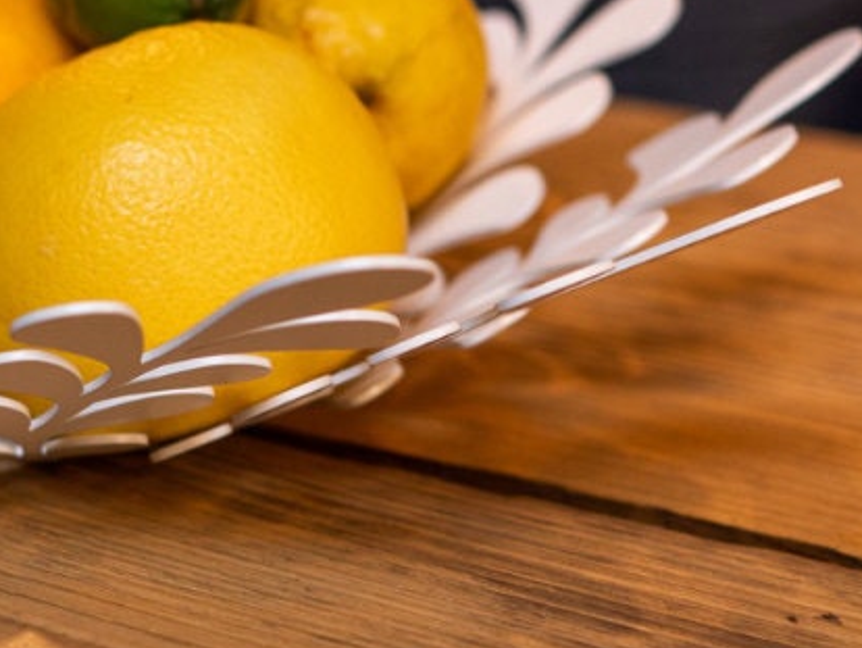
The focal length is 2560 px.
Please determine how far apart the leaf-shaped metal petal near (305, 298) and the surface at (280, 503) are. Measure in centimeters. Roughly is fine. Digits only.
Answer: 10
Which one is farther, camera-wise: the leaf-shaped metal petal near (305, 298) or the surface at (729, 298)?
Answer: surface at (729, 298)
What's the depth of the surface at (280, 503) in this frame? Measure in centimeters. Roughly is fine. Digits only.
Answer: 62
distance the surface at (729, 298) and the surface at (186, 130)
Measure in centimeters. Roughly is fine. Digits only.
Answer: 23
Camera distance of the surface at (186, 130)? Measure in centimeters. Roughly is fine. Digits only.
Answer: 58
